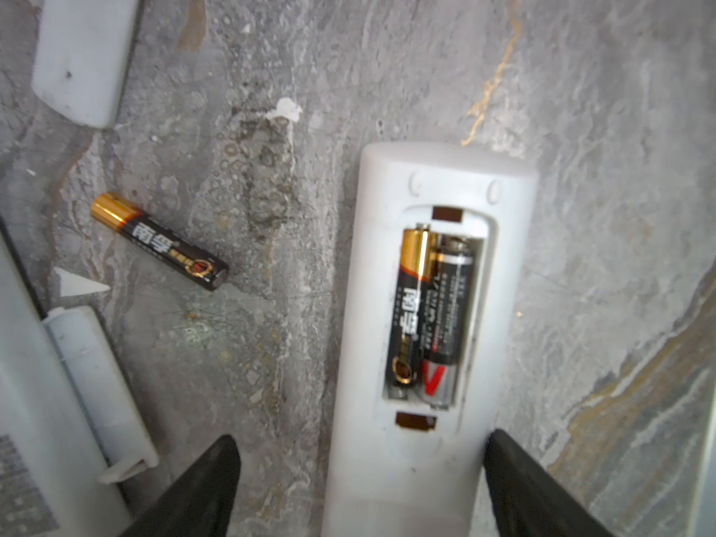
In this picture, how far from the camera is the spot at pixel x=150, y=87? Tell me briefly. I'd estimate 98 mm.
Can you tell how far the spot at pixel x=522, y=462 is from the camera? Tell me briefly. Roughly 76 mm from the viewpoint.
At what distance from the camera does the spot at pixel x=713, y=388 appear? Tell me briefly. About 100 mm.
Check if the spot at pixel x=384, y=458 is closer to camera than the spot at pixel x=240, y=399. yes
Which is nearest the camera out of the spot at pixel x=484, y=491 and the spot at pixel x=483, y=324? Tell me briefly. Going with the spot at pixel x=483, y=324.
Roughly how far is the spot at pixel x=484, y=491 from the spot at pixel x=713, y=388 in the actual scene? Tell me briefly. About 84 mm, straight-line.
